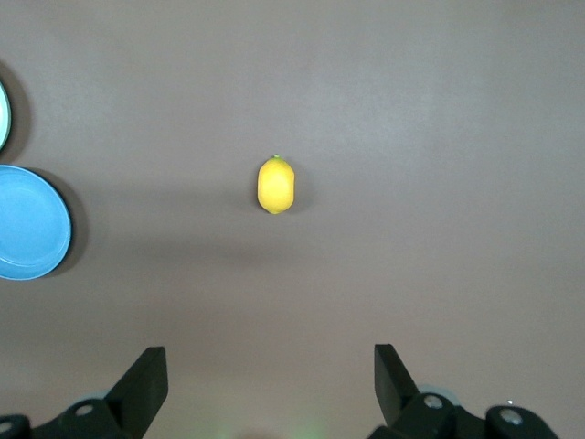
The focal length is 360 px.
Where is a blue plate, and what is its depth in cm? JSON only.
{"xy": [35, 221], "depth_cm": 60.5}
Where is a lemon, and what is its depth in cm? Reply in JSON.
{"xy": [277, 174], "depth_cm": 52.8}
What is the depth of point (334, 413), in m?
0.68
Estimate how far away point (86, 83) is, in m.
0.56
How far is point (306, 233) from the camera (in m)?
0.61
